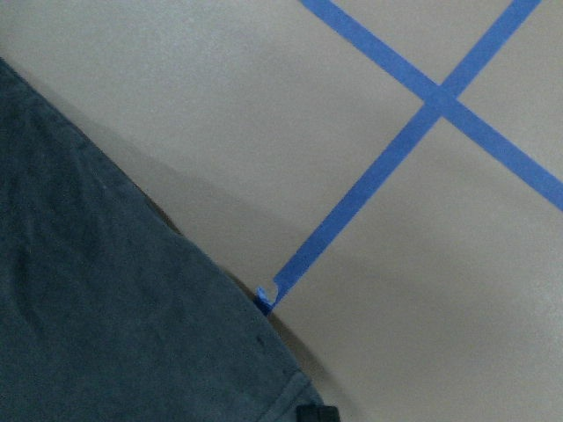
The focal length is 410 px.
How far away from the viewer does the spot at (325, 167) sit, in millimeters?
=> 203 millimeters or so.
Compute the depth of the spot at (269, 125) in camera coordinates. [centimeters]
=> Approximately 20.7 centimeters.
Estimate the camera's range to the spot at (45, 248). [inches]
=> 8.5 inches.
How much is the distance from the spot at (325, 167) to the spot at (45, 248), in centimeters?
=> Looks like 15.4 centimeters.
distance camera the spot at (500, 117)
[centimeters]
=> Depth: 19.1 centimeters.
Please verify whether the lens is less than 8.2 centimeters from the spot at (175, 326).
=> no
